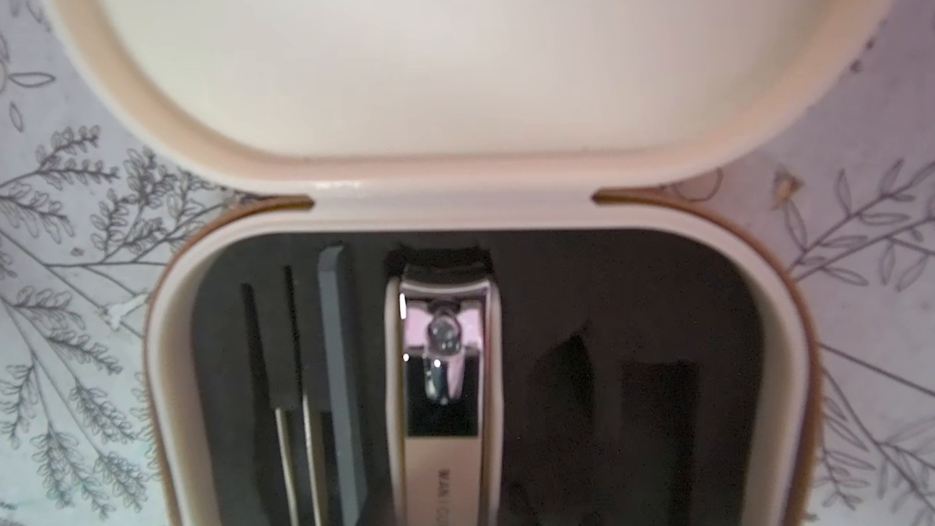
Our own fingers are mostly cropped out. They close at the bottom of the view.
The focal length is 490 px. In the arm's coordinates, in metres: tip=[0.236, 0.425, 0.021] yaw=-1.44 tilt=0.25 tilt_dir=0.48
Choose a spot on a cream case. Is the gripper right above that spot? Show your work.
Cream case: at (777, 390)
Spot straight below the gripper: (448, 523)
Gap right in the picture: about 0.061 m
Gap up in the picture: about 0.026 m
Picture right, in the arm's axes = (cos(yaw), sin(yaw)) = (cos(-1.44), sin(-1.44)) = (0.130, -0.991)
Picture up, in the arm's axes = (-sin(yaw), cos(yaw)) = (0.991, 0.130)
Move = gap right * picture right + gap up * picture up = 0.061 * (0.130, -0.991) + 0.026 * (0.991, 0.130) = (0.034, -0.057) m
Target = tip + move = (0.236, 0.425) + (0.034, -0.057) = (0.270, 0.368) m
Distance to move = sqrt(0.034^2 + (-0.057)^2) = 0.066 m
Lined up (within 0.02 m)? 0.066 >= 0.02, so no
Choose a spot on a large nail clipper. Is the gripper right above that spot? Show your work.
Large nail clipper: at (447, 419)
Spot straight below the gripper: (448, 523)
Gap right in the picture: about 0.000 m
Gap up in the picture: about 0.022 m
Picture right, in the arm's axes = (cos(yaw), sin(yaw)) = (cos(-1.44), sin(-1.44)) = (0.130, -0.991)
Picture up, in the arm's axes = (-sin(yaw), cos(yaw)) = (0.991, 0.130)
Move = gap right * picture right + gap up * picture up = 0.000 * (0.130, -0.991) + 0.022 * (0.991, 0.130) = (0.022, 0.003) m
Target = tip + move = (0.236, 0.425) + (0.022, 0.003) = (0.258, 0.428) m
Distance to move = sqrt(0.022^2 + 0.003^2) = 0.022 m
Lined up (within 0.02 m)? 0.022 >= 0.02, so no
